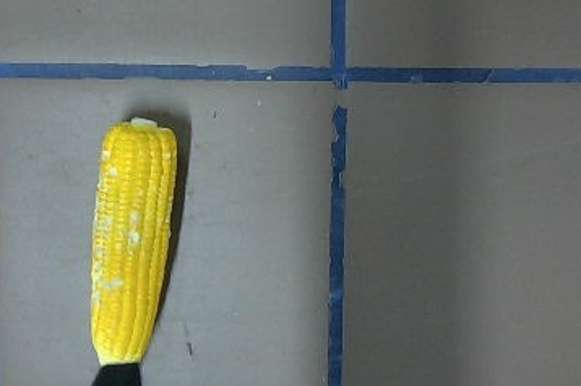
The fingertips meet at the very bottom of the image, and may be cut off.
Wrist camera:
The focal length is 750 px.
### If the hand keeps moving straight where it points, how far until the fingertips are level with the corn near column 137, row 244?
Around 30.3 cm.

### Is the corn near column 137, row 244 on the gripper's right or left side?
Left.

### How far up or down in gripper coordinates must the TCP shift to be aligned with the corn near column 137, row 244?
6.2 cm down.

